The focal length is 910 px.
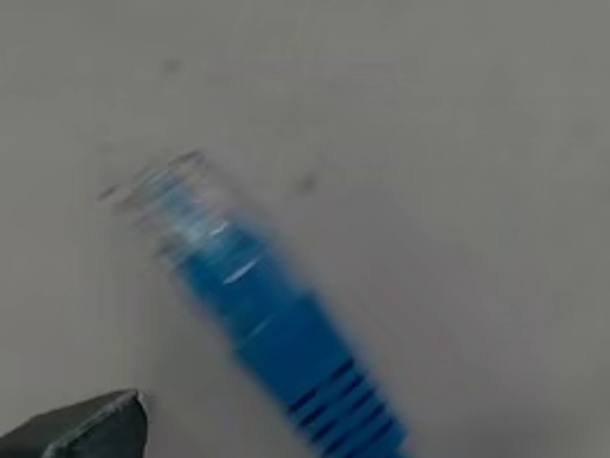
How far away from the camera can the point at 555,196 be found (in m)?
0.110

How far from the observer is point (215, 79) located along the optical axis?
106 millimetres

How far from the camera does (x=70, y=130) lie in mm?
103

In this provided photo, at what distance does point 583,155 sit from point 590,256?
0.012 m

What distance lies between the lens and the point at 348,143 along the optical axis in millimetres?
107

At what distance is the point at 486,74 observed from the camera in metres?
0.109

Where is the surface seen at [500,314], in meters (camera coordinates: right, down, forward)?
(0.024, 0.010, 0.108)

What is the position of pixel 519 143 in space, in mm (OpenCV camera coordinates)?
(26, -10, 109)

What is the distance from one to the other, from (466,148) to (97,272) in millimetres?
45

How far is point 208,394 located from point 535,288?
41 mm

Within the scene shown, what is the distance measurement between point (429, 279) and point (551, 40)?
3.2cm

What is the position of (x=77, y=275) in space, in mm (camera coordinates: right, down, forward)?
(-25, 5, 101)

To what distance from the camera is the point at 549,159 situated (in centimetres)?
11.0

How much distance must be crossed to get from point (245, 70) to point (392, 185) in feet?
0.070

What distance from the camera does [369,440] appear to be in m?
0.104

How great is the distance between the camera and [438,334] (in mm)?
107

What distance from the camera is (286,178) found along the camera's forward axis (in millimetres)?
105

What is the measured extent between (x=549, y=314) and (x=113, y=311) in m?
0.051
